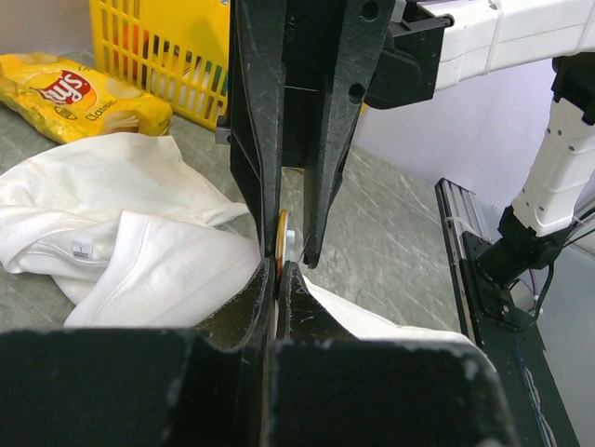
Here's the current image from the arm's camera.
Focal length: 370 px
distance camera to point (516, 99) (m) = 0.720
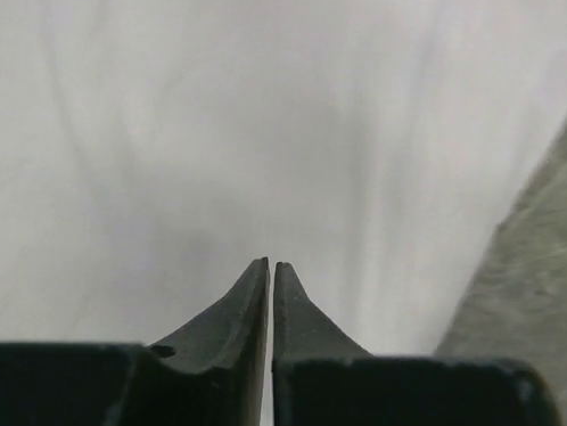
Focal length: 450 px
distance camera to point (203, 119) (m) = 0.266
